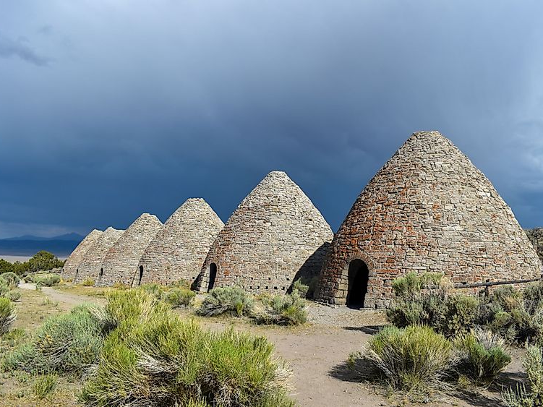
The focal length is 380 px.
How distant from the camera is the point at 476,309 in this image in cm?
792

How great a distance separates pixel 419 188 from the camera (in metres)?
13.2

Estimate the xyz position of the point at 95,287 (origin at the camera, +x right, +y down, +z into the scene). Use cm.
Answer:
(-1239, 590, 2702)

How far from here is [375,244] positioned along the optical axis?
12.8 m

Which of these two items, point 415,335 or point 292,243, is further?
point 292,243

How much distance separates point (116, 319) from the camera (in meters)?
6.33

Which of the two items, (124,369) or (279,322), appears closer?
(124,369)

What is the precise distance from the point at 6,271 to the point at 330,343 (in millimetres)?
40549

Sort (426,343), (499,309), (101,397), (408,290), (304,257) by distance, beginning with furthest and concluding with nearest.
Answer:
(304,257)
(408,290)
(499,309)
(426,343)
(101,397)

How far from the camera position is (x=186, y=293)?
1398 cm

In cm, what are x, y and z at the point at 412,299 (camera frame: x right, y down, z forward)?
(328, 224, 891)

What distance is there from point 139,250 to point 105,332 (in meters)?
22.5

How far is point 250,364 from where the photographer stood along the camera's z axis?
3.64 metres

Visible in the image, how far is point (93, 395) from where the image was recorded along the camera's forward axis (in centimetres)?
363

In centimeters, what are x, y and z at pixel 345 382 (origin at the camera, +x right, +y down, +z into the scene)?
(110, 268, 574)

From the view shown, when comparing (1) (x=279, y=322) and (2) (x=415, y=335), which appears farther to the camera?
(1) (x=279, y=322)

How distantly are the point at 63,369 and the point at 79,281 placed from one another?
29.6 metres

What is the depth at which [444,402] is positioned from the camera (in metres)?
4.94

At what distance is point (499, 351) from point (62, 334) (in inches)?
258

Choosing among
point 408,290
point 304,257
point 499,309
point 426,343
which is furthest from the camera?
point 304,257

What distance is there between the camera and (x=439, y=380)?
538 centimetres

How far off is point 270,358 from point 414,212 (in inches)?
396

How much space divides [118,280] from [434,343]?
25164mm
